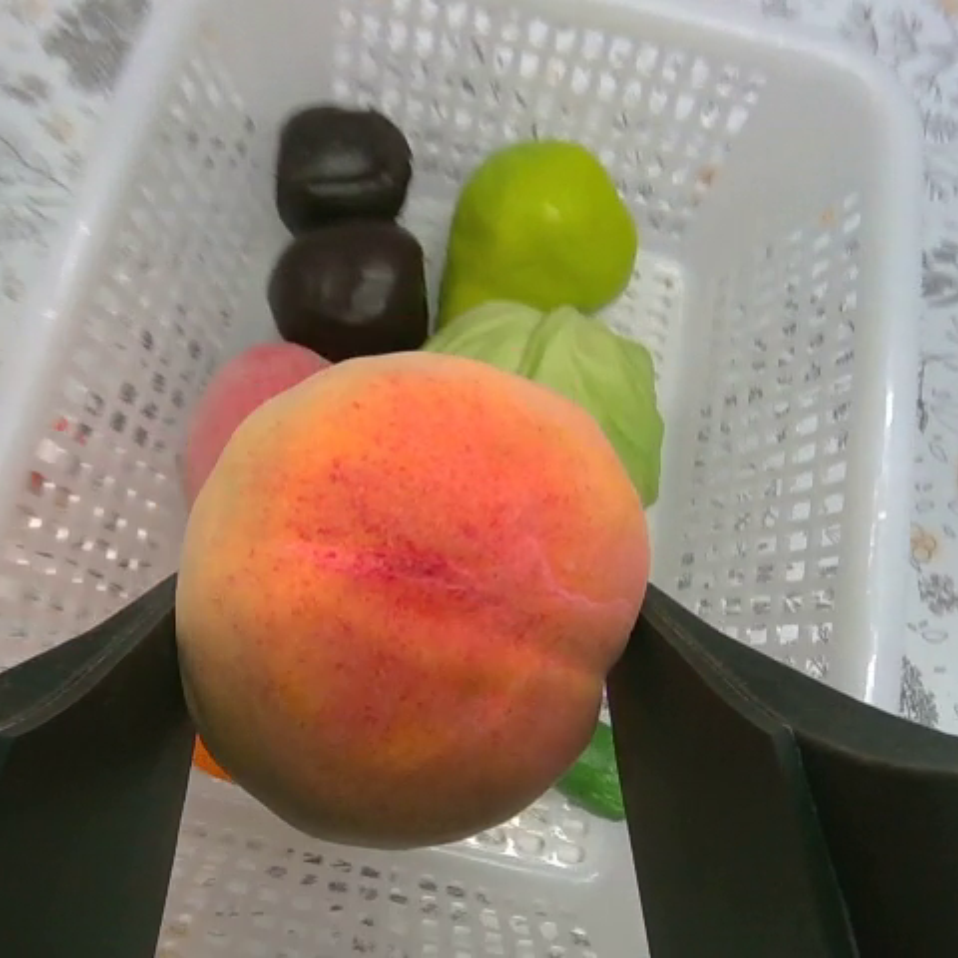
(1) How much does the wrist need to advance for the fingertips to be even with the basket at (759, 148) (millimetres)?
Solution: Approx. 216 millimetres.
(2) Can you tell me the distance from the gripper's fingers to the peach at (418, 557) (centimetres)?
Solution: The peach at (418, 557) is 4.9 centimetres away.
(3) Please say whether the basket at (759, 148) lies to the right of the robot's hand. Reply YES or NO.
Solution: YES.
